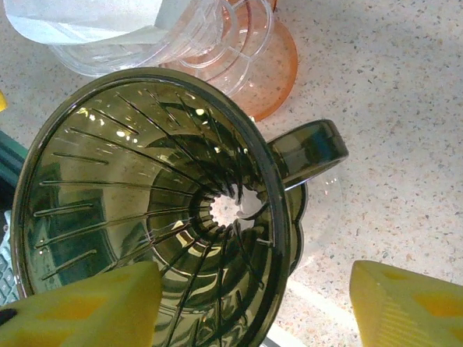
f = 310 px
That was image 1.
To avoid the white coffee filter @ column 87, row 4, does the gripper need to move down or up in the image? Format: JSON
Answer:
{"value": "down"}
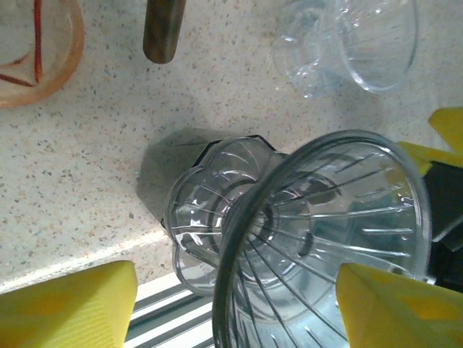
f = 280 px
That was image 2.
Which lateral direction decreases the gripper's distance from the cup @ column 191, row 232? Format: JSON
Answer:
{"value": "left"}
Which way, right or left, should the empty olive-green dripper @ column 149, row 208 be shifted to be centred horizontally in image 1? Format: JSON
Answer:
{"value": "right"}
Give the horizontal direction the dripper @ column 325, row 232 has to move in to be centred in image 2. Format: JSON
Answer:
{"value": "left"}
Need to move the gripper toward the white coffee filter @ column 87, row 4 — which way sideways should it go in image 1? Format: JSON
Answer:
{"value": "left"}
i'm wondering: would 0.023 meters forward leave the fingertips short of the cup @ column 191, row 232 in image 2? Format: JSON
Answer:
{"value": true}
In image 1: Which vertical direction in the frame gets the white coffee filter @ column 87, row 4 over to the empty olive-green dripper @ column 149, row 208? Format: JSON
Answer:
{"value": "down"}
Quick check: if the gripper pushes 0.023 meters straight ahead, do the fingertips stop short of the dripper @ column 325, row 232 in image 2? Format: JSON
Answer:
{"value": true}
